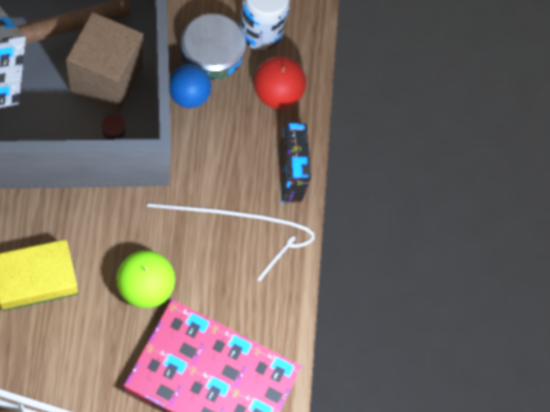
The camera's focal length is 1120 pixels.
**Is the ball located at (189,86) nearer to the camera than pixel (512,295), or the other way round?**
Between pixel (512,295) and the ball located at (189,86), the one more in the foreground is the ball located at (189,86).

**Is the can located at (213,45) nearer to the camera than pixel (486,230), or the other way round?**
Between pixel (486,230) and the can located at (213,45), the one more in the foreground is the can located at (213,45).

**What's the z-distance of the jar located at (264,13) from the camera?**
The estimated depth of the jar located at (264,13) from the camera is 1.44 m.

